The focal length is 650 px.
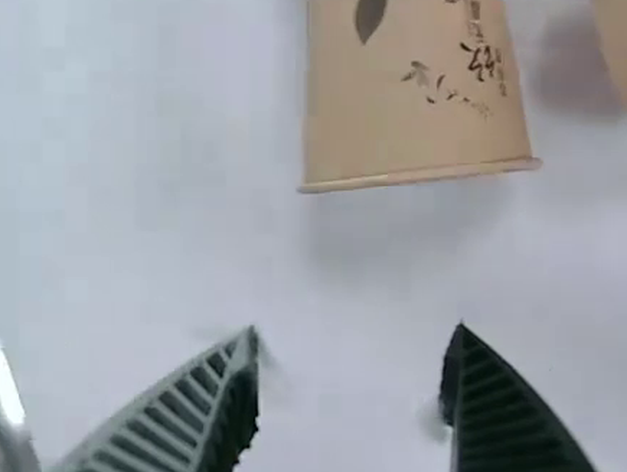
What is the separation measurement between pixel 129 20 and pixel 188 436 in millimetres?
243

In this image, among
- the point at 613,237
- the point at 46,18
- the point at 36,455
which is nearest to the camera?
the point at 613,237

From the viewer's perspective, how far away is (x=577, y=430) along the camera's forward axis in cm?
23.4

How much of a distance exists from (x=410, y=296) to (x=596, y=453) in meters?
0.084

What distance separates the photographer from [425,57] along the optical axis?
0.176 metres

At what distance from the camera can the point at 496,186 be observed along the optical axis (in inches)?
8.96

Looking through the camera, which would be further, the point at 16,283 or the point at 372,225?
the point at 16,283

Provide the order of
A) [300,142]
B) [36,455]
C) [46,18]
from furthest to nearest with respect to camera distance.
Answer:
[36,455] > [46,18] > [300,142]

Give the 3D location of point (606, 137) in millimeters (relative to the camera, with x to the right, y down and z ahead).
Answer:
(91, -31, 207)

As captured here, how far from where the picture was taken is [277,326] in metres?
0.291

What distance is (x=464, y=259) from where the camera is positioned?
0.785 ft

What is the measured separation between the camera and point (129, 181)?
0.317 metres

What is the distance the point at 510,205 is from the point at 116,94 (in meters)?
0.191

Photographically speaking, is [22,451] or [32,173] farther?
[22,451]

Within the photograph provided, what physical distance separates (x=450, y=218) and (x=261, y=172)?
0.274 ft

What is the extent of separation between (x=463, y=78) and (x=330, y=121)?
3.9 cm

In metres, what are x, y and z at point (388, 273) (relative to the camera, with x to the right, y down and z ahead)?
(0.029, 0.015, 0.256)

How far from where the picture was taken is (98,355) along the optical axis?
36.0 cm

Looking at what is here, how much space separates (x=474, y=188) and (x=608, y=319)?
6.2 cm

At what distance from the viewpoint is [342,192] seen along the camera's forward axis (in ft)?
0.848

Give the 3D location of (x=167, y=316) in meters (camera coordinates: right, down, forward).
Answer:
(-0.073, 0.040, 0.325)

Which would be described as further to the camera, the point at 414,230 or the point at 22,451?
the point at 22,451

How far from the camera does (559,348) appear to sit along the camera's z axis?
23.0 cm
